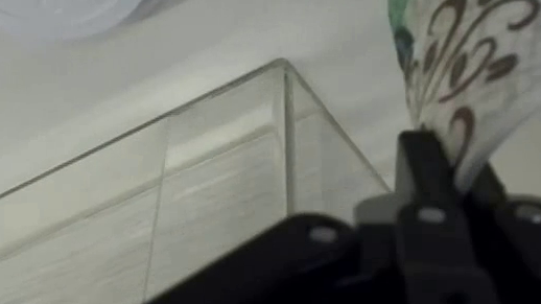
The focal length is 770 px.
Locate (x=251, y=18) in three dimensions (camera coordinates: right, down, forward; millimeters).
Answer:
(-7, -48, 275)

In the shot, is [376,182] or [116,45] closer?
[116,45]

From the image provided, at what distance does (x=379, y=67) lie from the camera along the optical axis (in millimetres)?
292

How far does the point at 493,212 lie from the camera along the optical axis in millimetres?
131

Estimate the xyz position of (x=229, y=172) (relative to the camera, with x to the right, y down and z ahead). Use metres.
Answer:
(-0.015, 0.008, 0.292)

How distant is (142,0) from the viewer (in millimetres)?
249

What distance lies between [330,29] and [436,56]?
11.1 cm

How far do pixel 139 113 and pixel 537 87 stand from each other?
0.659 feet

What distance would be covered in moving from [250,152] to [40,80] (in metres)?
0.085

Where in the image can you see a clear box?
(70, 225)

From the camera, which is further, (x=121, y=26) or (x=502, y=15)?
(x=121, y=26)

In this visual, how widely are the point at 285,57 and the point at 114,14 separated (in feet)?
0.225

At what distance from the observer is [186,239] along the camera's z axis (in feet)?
0.933

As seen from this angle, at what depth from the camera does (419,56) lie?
0.182m

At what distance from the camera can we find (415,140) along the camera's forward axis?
0.162 meters

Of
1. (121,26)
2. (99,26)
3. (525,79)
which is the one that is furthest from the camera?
(121,26)

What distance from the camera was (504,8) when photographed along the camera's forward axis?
155 mm

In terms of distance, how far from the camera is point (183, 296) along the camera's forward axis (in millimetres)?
107
